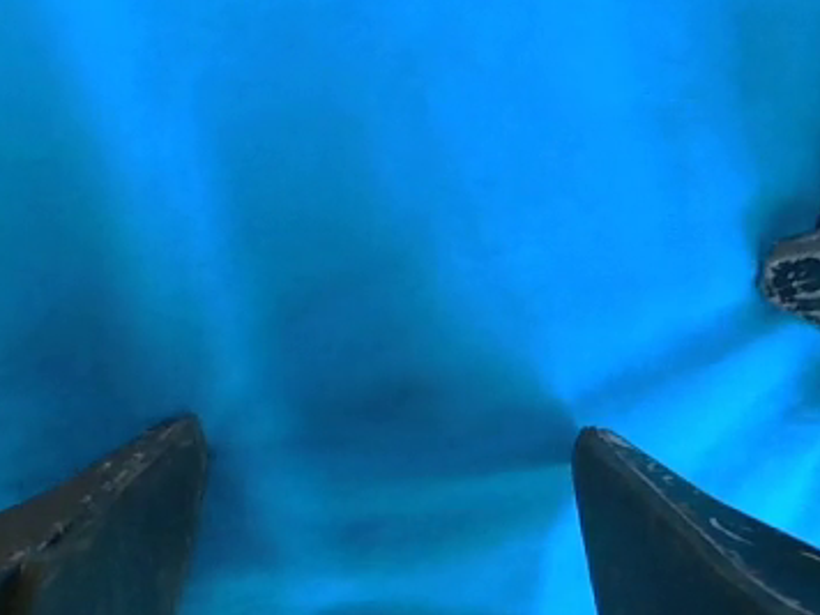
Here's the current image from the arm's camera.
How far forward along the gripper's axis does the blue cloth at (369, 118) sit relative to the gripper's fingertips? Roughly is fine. approximately 4 cm
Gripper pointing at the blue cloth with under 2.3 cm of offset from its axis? no
